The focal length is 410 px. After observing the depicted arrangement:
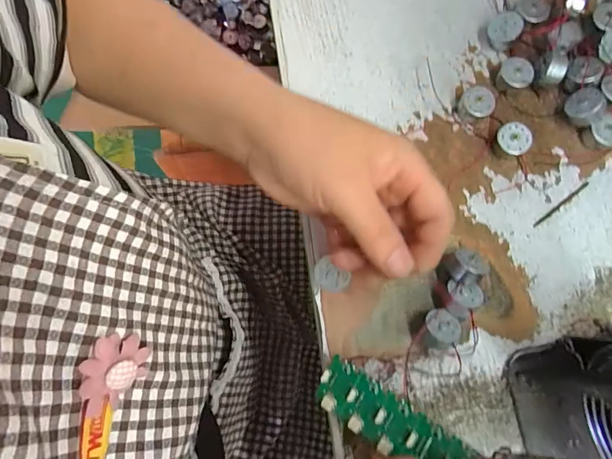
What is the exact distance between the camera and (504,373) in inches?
10.39

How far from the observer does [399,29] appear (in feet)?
1.041

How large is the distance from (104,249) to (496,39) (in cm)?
30.3

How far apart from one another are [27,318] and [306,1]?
0.961ft

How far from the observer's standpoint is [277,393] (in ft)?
1.494

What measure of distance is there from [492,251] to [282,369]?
0.274 meters

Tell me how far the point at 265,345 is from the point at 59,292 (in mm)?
316

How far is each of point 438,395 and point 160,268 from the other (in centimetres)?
19.0

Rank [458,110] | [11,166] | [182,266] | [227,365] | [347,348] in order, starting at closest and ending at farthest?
[11,166] < [182,266] < [347,348] < [458,110] < [227,365]

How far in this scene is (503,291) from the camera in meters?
0.277

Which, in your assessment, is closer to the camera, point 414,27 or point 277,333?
point 414,27

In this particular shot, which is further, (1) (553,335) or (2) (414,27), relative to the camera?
(2) (414,27)

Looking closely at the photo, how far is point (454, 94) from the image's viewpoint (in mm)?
304

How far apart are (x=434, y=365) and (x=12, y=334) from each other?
0.231 metres

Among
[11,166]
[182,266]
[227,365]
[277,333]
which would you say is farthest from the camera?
[277,333]

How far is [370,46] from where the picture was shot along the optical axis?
313 millimetres

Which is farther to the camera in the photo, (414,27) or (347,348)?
(414,27)

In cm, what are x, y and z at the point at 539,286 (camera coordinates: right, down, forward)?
(15.8, 3.9, 27.5)

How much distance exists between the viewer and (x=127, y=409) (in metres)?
0.206

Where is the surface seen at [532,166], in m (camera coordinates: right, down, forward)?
(0.164, -0.046, 0.293)

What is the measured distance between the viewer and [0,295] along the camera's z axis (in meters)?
0.158

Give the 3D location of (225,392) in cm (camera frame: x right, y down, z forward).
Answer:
(-7.3, 14.8, 36.8)

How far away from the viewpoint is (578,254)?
27.9cm
